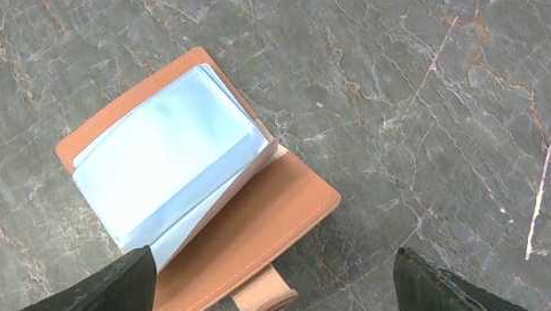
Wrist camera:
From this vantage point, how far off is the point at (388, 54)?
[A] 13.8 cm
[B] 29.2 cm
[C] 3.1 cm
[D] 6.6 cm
B

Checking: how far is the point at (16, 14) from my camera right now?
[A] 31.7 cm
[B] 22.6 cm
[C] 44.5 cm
A

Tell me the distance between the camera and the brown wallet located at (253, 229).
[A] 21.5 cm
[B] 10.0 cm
A

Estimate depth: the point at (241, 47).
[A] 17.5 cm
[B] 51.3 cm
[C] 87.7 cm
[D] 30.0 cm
D

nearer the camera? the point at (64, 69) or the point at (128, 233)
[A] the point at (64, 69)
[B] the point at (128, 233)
B

